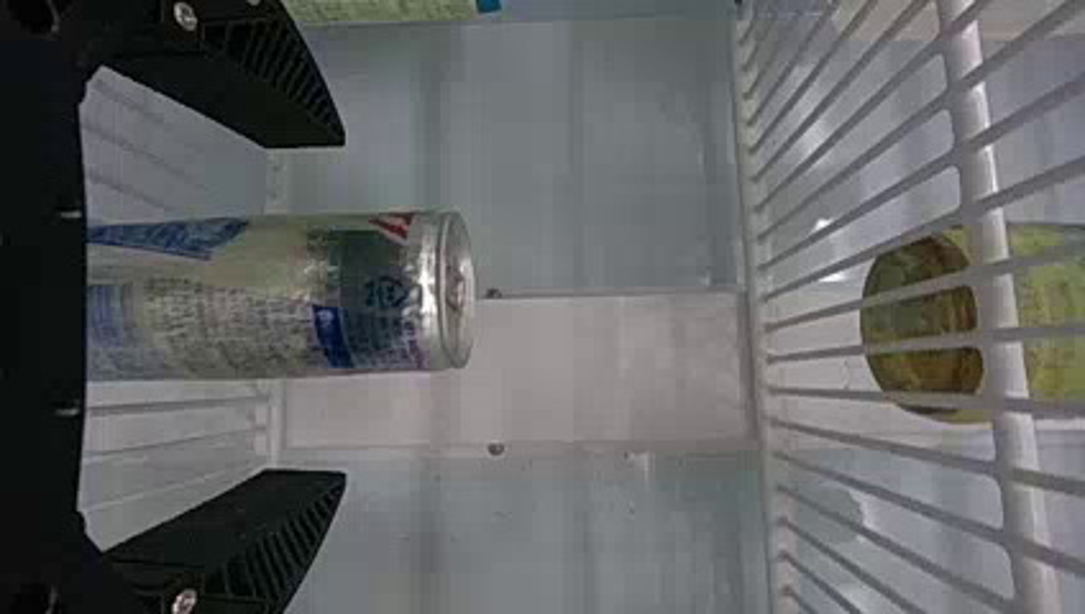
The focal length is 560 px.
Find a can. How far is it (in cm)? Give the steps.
Position in the image: (272, 295)
Edge pixels: (279, 215), (282, 377)
Apparent size = sqrt((282 - 279)^2 + (377 - 215)^2) = 162 px
True size: about 5.0 cm
Depth = focal length * true size / apparent size = 560 * 5.0 / 162 = 17.3 cm
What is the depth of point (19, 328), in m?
0.068
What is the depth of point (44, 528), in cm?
7.2
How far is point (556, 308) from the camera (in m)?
0.324
